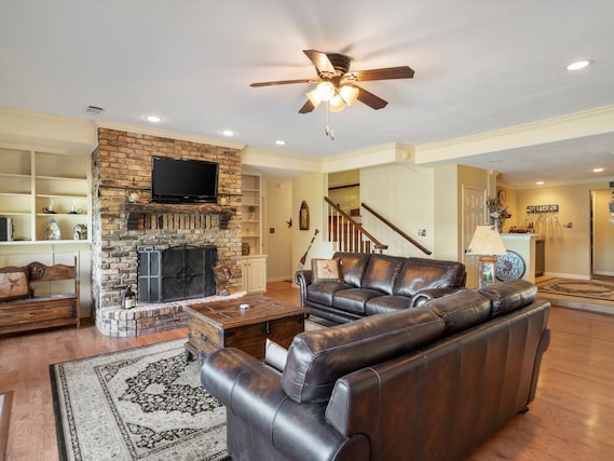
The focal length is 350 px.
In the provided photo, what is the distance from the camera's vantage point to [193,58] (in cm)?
269

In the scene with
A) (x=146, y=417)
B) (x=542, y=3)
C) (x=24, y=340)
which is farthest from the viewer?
(x=24, y=340)

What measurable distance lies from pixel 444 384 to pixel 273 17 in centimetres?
225

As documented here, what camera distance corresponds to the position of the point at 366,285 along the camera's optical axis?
470 cm

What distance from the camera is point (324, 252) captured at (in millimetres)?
7095

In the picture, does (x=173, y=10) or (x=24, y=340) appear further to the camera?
(x=24, y=340)

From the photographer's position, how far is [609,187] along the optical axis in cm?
783

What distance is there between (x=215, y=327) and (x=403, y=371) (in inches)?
78.6

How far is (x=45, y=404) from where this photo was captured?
260 cm

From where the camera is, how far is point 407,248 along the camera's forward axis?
6.40 meters

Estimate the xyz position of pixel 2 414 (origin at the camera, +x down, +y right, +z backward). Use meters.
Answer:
(1.29, -2.15, -2.46)

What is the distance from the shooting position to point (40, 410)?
2510 millimetres

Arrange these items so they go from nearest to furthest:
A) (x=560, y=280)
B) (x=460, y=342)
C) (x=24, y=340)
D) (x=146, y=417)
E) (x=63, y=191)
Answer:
1. (x=460, y=342)
2. (x=146, y=417)
3. (x=24, y=340)
4. (x=63, y=191)
5. (x=560, y=280)

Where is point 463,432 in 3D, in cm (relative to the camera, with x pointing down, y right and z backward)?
(107, 83, -183)

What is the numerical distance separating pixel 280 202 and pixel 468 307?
680cm

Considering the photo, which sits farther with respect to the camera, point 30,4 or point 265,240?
point 265,240

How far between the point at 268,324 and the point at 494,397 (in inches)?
72.8

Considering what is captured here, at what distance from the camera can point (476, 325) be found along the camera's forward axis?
1.92 metres

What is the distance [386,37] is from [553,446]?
2832 mm

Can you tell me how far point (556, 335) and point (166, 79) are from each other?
519cm

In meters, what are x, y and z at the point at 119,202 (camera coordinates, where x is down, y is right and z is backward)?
(-0.36, -2.41, -4.47)

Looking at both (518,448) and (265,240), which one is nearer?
(518,448)

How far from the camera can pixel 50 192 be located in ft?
16.1
